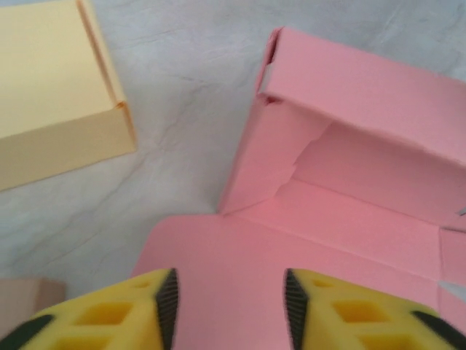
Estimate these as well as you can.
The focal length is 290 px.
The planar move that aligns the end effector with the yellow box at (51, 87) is 0.101 m left and 0.047 m up.
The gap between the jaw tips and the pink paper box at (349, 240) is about 0.121 m.
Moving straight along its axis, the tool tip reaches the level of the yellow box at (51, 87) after 0.097 m.
